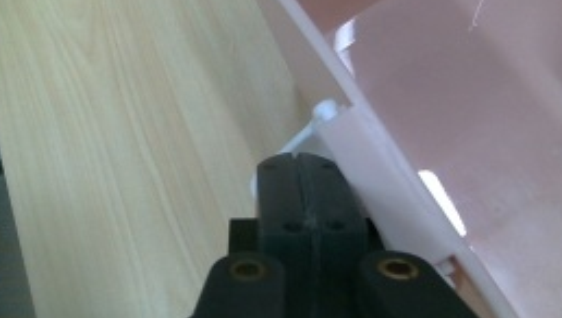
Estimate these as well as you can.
the point at (x=72, y=64) depth:
0.265 metres
range to the box at (x=491, y=123):
0.205 metres
the point at (x=33, y=186)-the point at (x=188, y=282) closer to camera:
the point at (x=188, y=282)
